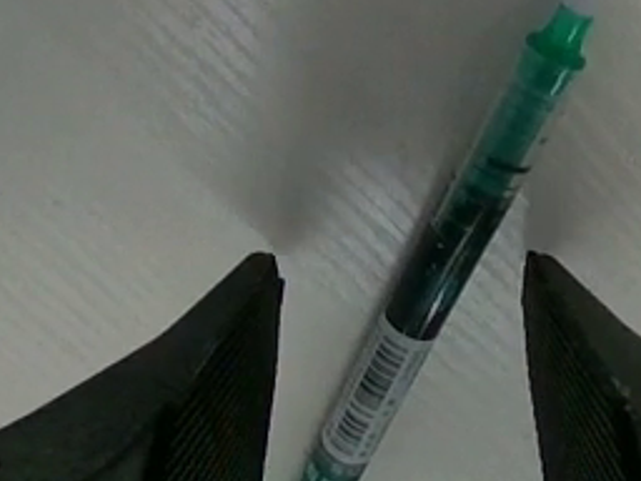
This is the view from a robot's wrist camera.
Point x=376, y=23 is at a depth of 14.0 cm.
Comparing point x=199, y=28 with point x=469, y=354, the nearer to the camera is point x=199, y=28.
In this image, the depth of point x=8, y=442 is roughly 8.5 cm.
The camera is separated from point x=28, y=124 by 15.7 cm.
